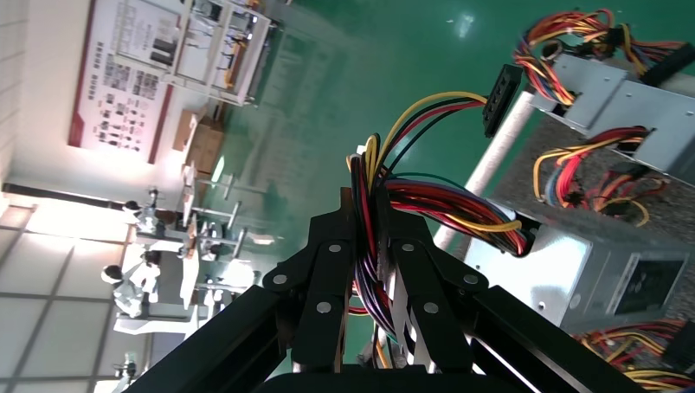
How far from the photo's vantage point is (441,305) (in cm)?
9.7

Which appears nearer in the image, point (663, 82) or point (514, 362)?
point (514, 362)

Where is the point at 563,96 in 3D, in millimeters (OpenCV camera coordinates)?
(239, -110, 416)

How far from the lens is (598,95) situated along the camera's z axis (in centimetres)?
39.1

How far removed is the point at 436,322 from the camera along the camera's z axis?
0.091m

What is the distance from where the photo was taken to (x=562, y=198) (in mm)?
410

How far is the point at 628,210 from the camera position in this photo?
1.426 feet

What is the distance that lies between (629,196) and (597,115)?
0.380ft

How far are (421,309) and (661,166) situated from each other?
356 millimetres

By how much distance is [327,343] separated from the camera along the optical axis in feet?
0.278

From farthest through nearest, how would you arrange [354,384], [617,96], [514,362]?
[617,96], [514,362], [354,384]

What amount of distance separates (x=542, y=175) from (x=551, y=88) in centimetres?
12.0

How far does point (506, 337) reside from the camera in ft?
0.314

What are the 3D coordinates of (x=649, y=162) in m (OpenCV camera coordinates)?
(0.274, -0.031, 0.343)

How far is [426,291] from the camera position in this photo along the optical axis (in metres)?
0.103

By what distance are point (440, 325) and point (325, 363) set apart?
0.097 ft

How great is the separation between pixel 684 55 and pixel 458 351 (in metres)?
0.462

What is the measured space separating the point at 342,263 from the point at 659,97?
384 millimetres

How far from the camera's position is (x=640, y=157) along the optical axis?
349 millimetres

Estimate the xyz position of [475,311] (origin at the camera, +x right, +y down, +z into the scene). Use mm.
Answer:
(36, 32, 105)

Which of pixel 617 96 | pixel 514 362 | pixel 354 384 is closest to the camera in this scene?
pixel 354 384

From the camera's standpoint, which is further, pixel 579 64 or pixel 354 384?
pixel 579 64
